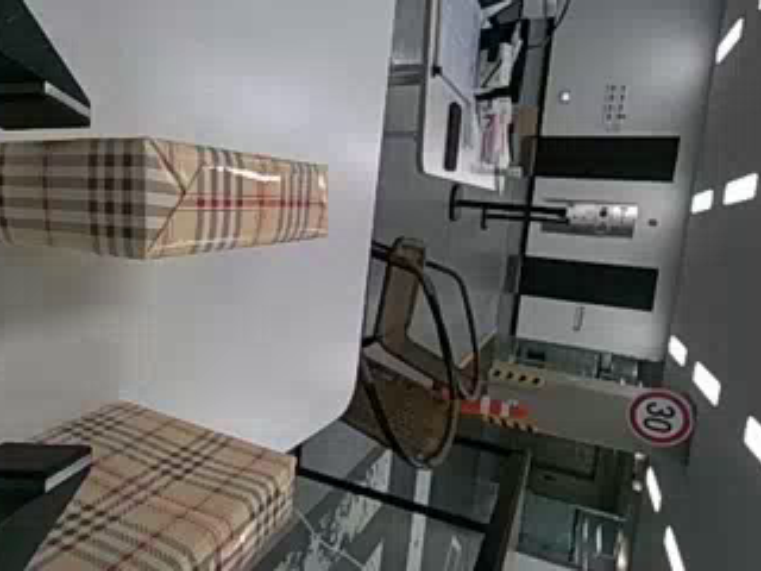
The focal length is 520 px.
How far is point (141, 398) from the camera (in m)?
0.281
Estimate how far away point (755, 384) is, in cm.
474.3
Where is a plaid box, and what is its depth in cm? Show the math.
Location: (141, 198)
Edge pixels: (124, 139), (124, 255)
Span in the image = 255 - 139 = 116 px
True span: about 2.9 cm
Distance = focal length * true span / span in the image = 520 * 2.9 / 116 = 13.0 cm
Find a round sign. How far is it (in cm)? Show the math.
Location: (659, 410)
Edge pixels: (661, 391), (661, 446)
Span in the image = 446 - 391 = 55 px
True span: about 44.5 cm
Distance = focal length * true span / span in the image = 520 * 44.5 / 55 = 420.7 cm
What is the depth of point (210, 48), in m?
0.301
